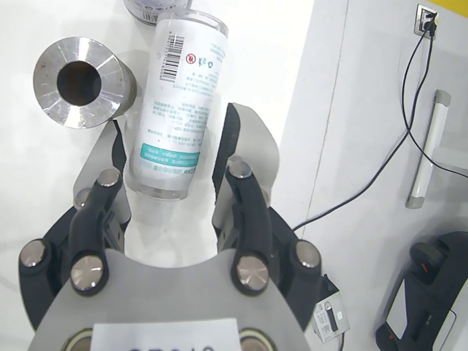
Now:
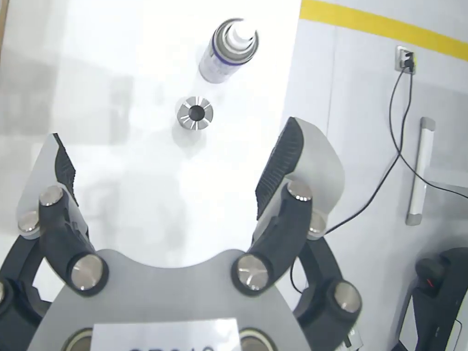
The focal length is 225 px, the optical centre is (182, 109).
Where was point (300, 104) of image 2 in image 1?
[301, 71]
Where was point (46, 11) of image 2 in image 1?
out of view
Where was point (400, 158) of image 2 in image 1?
[409, 135]
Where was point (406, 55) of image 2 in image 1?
[428, 17]
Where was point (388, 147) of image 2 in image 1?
[397, 123]
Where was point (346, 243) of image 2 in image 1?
[340, 227]
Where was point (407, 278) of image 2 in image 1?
[401, 262]
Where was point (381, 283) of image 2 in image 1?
[373, 266]
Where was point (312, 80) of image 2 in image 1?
[318, 42]
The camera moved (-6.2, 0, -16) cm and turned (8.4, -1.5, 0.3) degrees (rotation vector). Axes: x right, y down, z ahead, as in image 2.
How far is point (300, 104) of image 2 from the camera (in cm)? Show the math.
Same point in image 1: (301, 71)
Lens distortion: small
With the camera's turn undone = (301, 71) rotated by (-8.4, 1.5, -0.3) degrees = (307, 103)
Parallax in x = 307 - 300 = 7 px, too small to triangulate
Depth by eye: about 90.6 cm
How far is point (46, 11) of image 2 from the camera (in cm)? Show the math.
Same point in image 1: out of view, so can't triangulate
Depth by eye: about 29.6 cm
